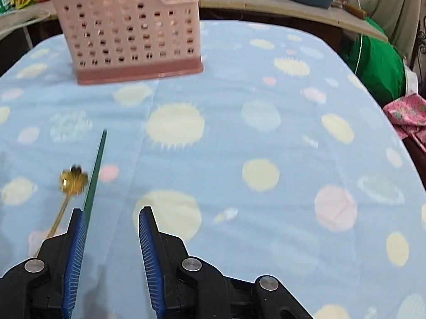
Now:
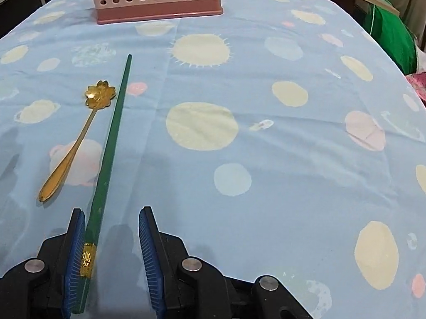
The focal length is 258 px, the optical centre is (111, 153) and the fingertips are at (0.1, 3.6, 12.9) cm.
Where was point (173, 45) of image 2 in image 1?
[148, 118]
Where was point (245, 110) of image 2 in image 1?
[211, 199]
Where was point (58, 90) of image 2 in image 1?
[36, 169]
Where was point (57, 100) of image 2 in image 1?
[35, 181]
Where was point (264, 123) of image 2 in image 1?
[228, 212]
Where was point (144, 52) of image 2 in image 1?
[119, 128]
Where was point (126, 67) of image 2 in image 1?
[100, 147]
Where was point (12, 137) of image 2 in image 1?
out of view
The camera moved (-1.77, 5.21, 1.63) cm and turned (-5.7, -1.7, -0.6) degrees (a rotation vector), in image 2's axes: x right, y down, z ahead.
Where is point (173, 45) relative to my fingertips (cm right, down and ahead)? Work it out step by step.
Match in image 1: (148, 118)
Lens distortion: too large to triangulate
Estimated depth ≈ 25.9 cm
Right of the camera ≈ 6.8 cm
Down from the camera ≈ -11.9 cm
From the fingertips = (right, down, depth) − fingertips = (6.8, -11.9, 25.9) − (0.1, 3.6, 12.9) = (6.7, -15.5, 13.0) cm
Would closing now pinch that exact spot? no
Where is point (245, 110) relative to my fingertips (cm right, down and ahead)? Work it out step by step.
Match in image 1: (211, 199)
Lens distortion: too large to triangulate
Estimated depth ≈ 18.0 cm
Right of the camera ≈ 10.4 cm
Down from the camera ≈ -3.3 cm
From the fingertips = (right, down, depth) − fingertips = (10.4, -3.3, 18.0) − (0.1, 3.6, 12.9) = (10.3, -6.9, 5.1) cm
Would closing now pinch that exact spot? no
